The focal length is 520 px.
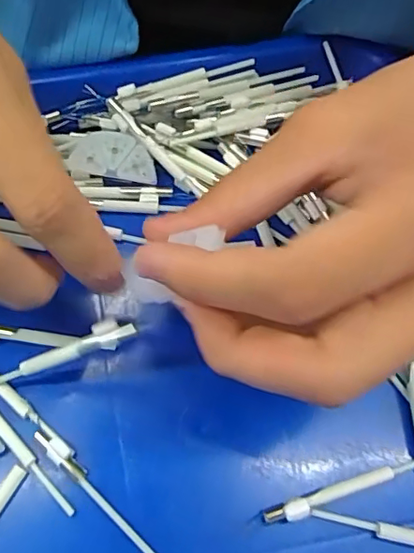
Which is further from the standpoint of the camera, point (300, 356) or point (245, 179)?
point (245, 179)

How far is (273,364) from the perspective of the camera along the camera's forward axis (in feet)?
0.469

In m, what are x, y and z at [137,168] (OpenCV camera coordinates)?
(-0.031, -0.048, 0.232)

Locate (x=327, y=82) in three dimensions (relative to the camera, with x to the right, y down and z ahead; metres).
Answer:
(0.056, -0.091, 0.253)

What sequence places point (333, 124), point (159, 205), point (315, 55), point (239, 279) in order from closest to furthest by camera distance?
1. point (239, 279)
2. point (333, 124)
3. point (159, 205)
4. point (315, 55)

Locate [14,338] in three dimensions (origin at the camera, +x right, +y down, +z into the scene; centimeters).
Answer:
(-7.6, 2.5, 20.0)

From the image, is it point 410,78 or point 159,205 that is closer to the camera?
point 410,78

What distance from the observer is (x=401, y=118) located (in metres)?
0.153

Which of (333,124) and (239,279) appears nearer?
(239,279)

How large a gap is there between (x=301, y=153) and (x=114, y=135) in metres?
0.100

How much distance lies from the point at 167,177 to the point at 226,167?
2.7 cm

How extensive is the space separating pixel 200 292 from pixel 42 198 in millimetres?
53

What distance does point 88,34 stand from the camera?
228 millimetres

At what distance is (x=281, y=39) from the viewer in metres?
0.253

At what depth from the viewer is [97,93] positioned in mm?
237

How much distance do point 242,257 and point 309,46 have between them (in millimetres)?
159

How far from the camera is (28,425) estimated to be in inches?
7.37

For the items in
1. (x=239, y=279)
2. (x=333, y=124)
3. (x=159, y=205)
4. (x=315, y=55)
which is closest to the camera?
(x=239, y=279)

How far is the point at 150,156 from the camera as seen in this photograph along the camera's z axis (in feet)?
0.761

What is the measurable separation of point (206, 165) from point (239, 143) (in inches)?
0.74

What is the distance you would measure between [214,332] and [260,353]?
0.015m

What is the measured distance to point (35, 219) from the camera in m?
0.148

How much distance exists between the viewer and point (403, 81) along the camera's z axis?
0.557 feet
